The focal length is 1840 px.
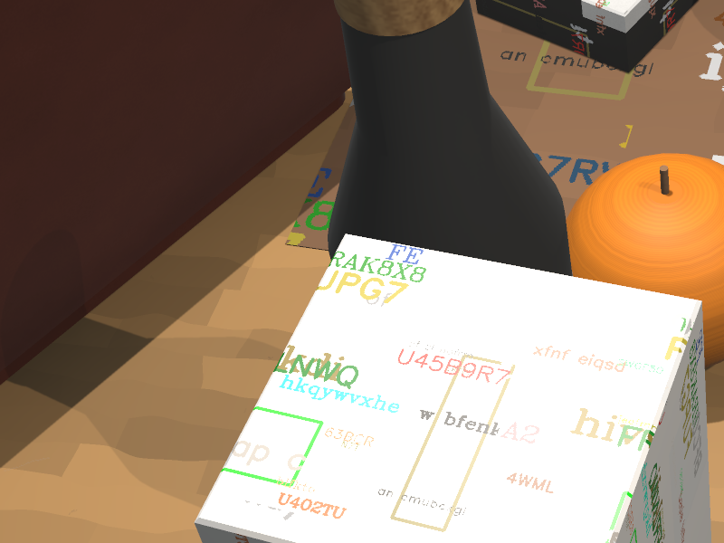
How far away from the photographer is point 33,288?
2.001 feet

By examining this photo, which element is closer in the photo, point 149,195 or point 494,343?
point 494,343

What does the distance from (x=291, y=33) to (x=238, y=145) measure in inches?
1.88

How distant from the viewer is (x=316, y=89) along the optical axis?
26.59 inches

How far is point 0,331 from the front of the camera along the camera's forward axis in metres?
0.61

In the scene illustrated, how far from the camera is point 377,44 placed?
1.314ft

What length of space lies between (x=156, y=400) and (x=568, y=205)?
0.523 ft

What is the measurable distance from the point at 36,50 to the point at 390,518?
25.4 cm

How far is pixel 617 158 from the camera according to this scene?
66.0 cm

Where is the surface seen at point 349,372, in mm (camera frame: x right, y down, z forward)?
(-2, 19, 339)

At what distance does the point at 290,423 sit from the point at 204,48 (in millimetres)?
283

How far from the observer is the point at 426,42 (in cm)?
40.0

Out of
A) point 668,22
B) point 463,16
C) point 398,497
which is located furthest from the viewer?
point 668,22

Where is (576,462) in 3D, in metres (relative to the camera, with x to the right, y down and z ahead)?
(0.037, 0.033, 0.318)

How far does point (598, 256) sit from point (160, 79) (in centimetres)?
15.0

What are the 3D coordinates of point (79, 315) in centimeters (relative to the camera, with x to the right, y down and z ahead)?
(-9.9, 1.5, 64.6)

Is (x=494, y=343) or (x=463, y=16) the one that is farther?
(x=463, y=16)

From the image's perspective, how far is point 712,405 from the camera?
0.58m

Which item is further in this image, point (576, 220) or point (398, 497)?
point (576, 220)

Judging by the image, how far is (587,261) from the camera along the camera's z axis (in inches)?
22.05

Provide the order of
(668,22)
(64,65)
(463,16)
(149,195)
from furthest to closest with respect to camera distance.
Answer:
(668,22), (149,195), (64,65), (463,16)

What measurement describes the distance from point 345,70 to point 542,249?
253 mm

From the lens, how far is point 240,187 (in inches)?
26.67
